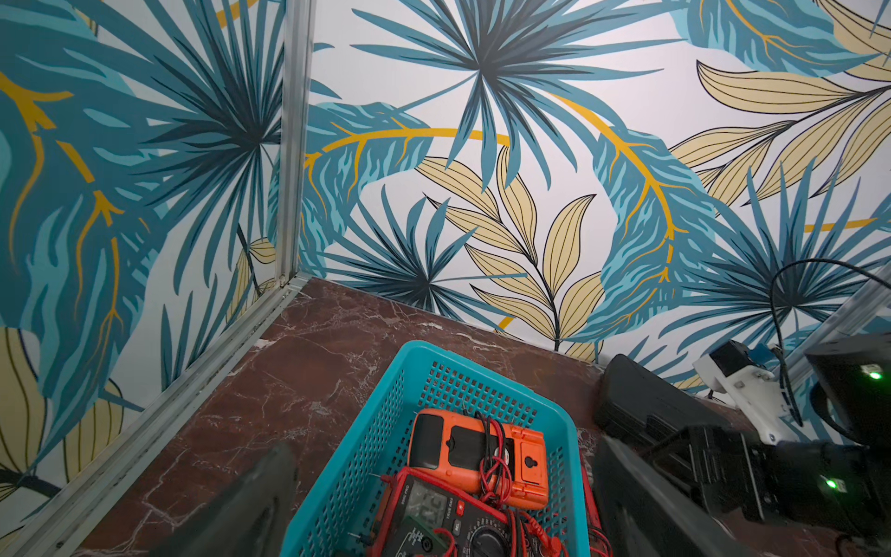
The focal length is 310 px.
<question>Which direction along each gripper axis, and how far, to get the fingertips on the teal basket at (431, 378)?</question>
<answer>left: 0.8 inches, down: 10.0 inches and forward: 11.6 inches</answer>
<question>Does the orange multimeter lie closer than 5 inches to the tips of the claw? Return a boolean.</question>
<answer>false</answer>
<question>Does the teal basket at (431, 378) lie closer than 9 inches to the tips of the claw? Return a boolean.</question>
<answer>false</answer>
